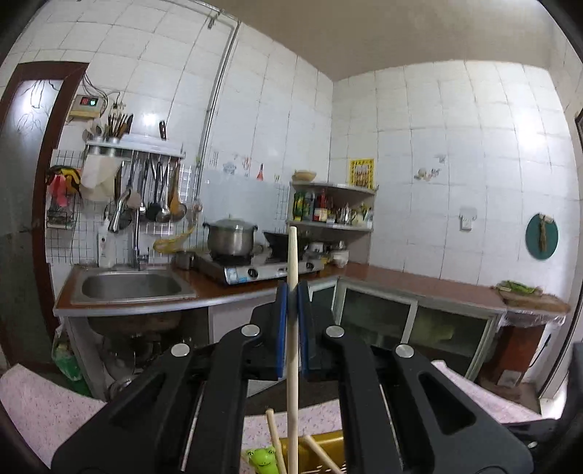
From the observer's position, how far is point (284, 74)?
1692 mm

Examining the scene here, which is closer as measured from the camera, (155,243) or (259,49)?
(155,243)

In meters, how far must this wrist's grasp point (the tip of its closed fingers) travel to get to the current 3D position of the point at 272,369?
0.07

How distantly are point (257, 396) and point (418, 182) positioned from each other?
1966 millimetres

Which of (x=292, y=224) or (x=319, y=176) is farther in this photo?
(x=319, y=176)

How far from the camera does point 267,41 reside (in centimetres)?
148.8

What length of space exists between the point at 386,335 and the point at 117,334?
4.739ft

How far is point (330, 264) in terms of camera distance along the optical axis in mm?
1792

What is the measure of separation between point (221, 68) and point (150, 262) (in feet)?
4.56

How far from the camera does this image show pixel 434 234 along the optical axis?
1.54m

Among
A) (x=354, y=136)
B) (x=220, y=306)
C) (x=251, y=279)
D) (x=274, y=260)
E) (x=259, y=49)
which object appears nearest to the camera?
(x=220, y=306)

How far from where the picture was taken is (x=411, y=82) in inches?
62.17

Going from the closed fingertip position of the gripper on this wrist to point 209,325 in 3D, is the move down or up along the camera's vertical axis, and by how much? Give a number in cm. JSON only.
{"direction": "down", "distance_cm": 35.1}

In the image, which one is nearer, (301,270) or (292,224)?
(301,270)

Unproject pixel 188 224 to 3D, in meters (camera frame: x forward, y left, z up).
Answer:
(1.273, 0.626, 0.046)

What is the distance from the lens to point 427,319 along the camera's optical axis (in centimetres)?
108.5

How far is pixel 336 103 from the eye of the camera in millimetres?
2211

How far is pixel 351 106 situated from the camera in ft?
6.79

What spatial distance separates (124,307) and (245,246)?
684mm

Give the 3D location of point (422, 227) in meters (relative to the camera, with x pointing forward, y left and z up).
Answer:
(1.614, -1.065, 0.040)

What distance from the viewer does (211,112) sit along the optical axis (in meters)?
1.27

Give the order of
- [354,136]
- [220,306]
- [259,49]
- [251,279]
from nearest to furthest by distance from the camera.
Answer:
[220,306], [251,279], [259,49], [354,136]

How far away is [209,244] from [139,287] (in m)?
0.43

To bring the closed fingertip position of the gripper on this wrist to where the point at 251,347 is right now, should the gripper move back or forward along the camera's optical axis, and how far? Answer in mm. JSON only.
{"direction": "back", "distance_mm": 60}

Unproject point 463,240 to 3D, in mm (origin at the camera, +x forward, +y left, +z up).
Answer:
(1360, -1323, -61)

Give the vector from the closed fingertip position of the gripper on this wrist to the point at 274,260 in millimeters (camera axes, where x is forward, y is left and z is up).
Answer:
(1157, 99, -126)

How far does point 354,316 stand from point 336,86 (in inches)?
94.84
